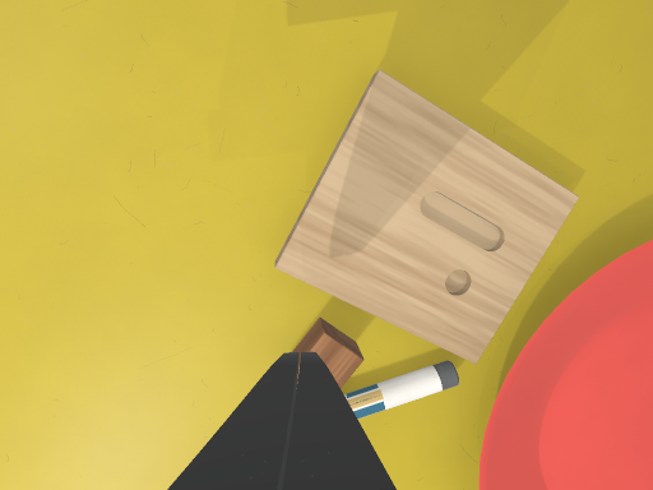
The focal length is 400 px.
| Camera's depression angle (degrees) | 76° |
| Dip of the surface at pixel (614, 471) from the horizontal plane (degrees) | 0° |
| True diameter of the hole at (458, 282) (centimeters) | 1.3cm |
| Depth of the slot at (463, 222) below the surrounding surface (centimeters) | 0.4cm |
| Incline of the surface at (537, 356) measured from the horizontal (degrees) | 22° |
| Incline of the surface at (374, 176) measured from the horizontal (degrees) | 0° |
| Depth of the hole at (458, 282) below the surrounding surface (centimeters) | 0.5cm |
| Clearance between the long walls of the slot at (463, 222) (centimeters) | 1.3cm |
